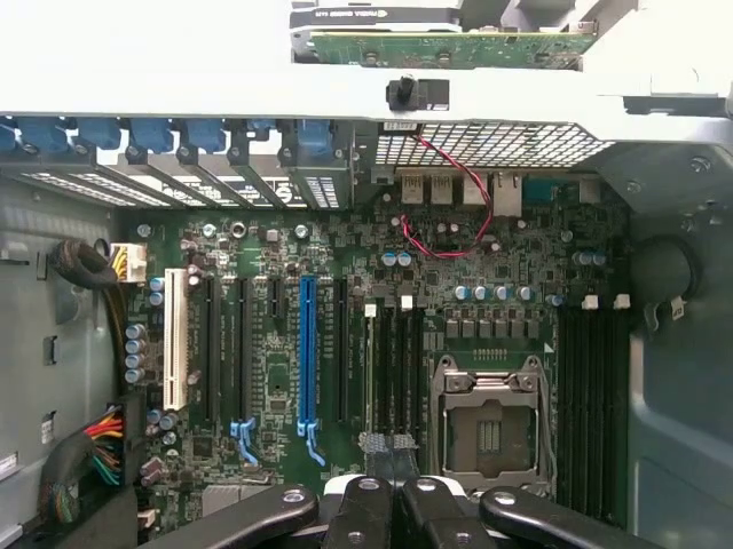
> What is the depth value of the motherboard near <379, 342>?
A) 58.6 centimeters
B) 118.4 centimeters
C) 239.1 centimeters
D) 29.0 centimeters
D
> Could you work out the distance between the motherboard near <379, 342> and the spot at <209, 154>?
A) 11.0 centimeters
B) 15.9 centimeters
B
> How far off is the spot at <588, 244> from the spot at <291, 207>?
A) 7.5 centimeters
B) 12.1 centimeters
C) 19.5 centimeters
D) 4.7 centimeters
C
> Camera distance of the spot at <209, 154>?
A) 27.5 centimeters
B) 18.3 centimeters
B
> Is the spot at <588, 244> in excess of 57 centimeters from the lens?
A) Yes
B) No
B
